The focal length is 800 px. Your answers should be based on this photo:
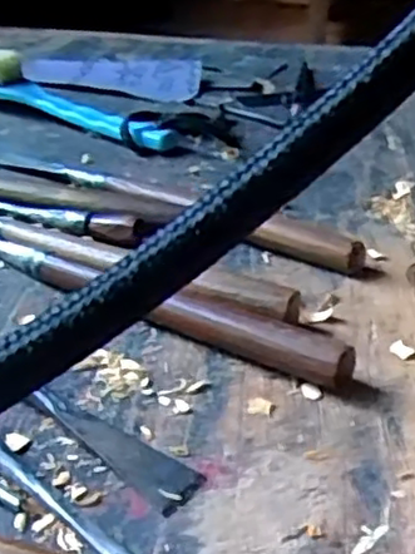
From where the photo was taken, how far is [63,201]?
42.7cm

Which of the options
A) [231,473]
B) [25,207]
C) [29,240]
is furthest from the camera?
[25,207]

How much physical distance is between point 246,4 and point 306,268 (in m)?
2.480

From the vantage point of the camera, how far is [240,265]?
400mm

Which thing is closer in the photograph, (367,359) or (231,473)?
(231,473)

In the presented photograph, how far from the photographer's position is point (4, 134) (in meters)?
0.549

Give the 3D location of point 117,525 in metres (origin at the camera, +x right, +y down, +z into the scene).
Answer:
(-0.028, 0.077, 0.243)

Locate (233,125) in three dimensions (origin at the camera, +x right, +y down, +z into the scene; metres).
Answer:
(0.019, -0.107, 0.582)

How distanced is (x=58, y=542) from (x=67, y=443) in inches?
1.76

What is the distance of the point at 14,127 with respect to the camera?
0.559 meters

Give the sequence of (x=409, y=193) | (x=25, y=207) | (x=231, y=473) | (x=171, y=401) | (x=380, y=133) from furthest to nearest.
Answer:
(x=380, y=133) → (x=409, y=193) → (x=25, y=207) → (x=171, y=401) → (x=231, y=473)

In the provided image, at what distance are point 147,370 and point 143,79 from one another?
1.314 ft

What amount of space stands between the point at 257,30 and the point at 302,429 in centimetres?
252.2

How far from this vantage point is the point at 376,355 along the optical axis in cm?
32.7

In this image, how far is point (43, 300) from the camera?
359 millimetres

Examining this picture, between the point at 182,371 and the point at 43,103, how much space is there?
31.5cm

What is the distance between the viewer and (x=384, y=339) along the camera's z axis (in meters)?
0.339

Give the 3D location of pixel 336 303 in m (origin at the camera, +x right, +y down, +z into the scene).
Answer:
(0.058, 0.012, 0.361)

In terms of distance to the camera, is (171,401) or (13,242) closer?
(171,401)

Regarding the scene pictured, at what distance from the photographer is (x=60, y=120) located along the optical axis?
567 mm

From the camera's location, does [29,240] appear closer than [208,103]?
Yes

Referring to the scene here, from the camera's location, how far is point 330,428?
0.285 metres

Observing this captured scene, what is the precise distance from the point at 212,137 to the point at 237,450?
0.303 metres
